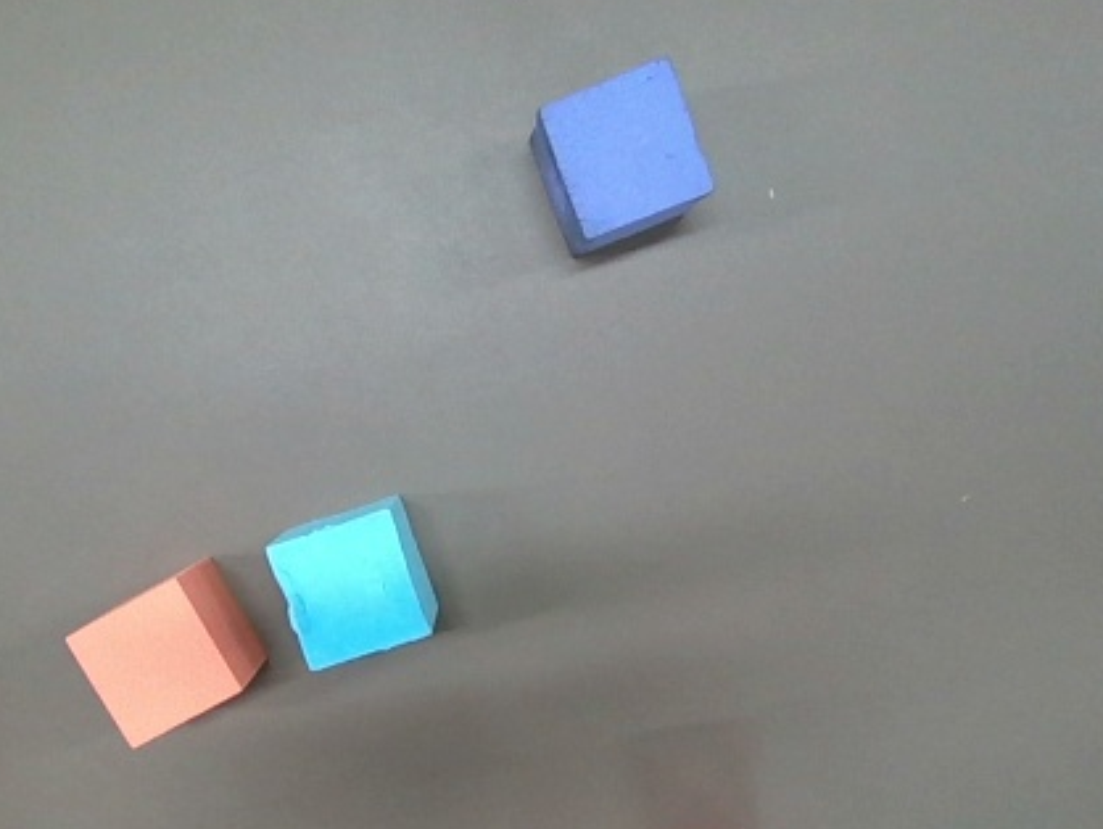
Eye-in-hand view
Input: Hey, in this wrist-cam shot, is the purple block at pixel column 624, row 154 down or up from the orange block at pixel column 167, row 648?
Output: up
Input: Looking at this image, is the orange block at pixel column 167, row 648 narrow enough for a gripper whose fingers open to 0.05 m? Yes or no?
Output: no
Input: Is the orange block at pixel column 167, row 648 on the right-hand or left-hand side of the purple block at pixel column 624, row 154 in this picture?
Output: left
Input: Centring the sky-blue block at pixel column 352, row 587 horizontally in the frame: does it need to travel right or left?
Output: right
